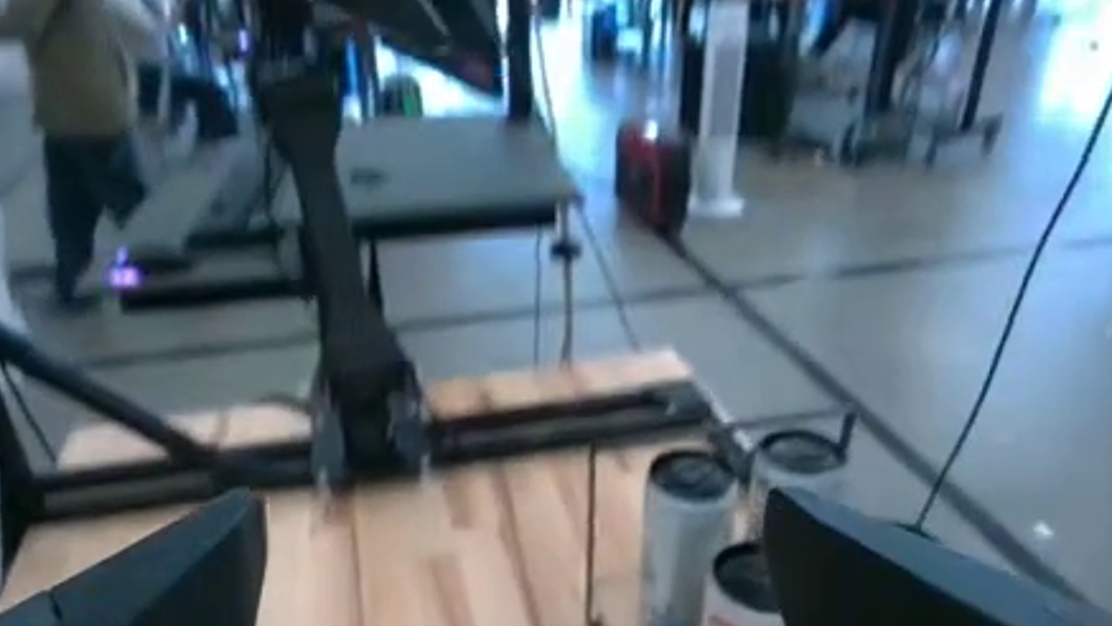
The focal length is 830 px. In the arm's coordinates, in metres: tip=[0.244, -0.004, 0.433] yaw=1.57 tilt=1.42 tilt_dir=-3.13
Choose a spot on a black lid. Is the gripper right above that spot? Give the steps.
Black lid: at (693, 477)
Spot straight below the gripper: below the image
Offset right in the image ≈ 0.130 m
Offset up in the image ≈ 0.345 m
Image right, in the arm's axes = (cos(yaw), sin(yaw)) = (cos(1.57), sin(1.57)) = (0.001, 1.000)
Image up, in the arm's axes = (-sin(yaw), cos(yaw)) = (-1.000, 0.001)
Move = offset right × image right + offset up × image up = 0.130 × (0.001, 1.000) + 0.345 × (-1.000, 0.001) = (-0.345, 0.130) m
Target = tip + move = (0.244, -0.004) + (-0.345, 0.130) = (-0.101, 0.126) m
Distance to move = √((-0.345)² + 0.130²) = 0.369 m
Lined up (within 0.02 m)? 0.369 ≥ 0.02, so no
